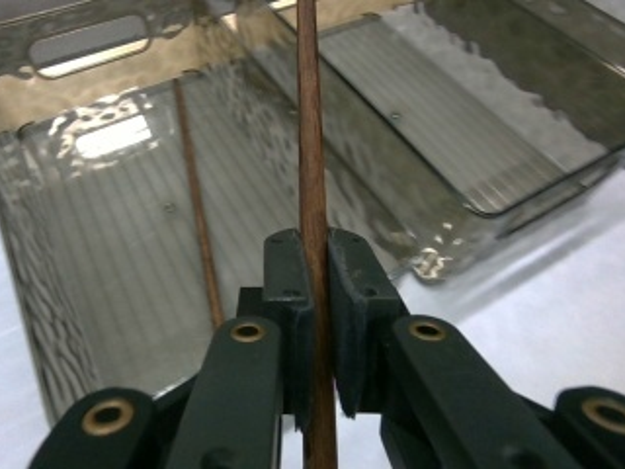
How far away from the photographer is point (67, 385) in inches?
6.21

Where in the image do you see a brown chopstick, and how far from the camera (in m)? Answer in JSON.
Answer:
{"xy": [311, 147], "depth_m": 0.121}

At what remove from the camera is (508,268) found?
0.271m

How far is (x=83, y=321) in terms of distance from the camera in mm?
224

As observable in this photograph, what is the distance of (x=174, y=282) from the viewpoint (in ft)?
0.794

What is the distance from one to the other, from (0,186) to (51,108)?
5.70 inches

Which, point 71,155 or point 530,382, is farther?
point 71,155

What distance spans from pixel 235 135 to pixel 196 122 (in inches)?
1.31

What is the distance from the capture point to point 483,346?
0.242 m

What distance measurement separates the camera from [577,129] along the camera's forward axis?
0.972ft

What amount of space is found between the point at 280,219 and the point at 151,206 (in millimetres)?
85

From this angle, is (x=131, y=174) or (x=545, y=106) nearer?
(x=131, y=174)

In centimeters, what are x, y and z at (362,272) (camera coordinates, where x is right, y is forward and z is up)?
(1.0, 8.7, -0.8)

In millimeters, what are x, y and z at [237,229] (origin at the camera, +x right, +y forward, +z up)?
(-48, 266, 3)

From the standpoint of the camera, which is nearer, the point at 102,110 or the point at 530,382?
the point at 530,382

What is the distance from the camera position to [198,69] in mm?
344

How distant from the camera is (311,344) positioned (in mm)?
79

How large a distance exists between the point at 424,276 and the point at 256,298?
183mm
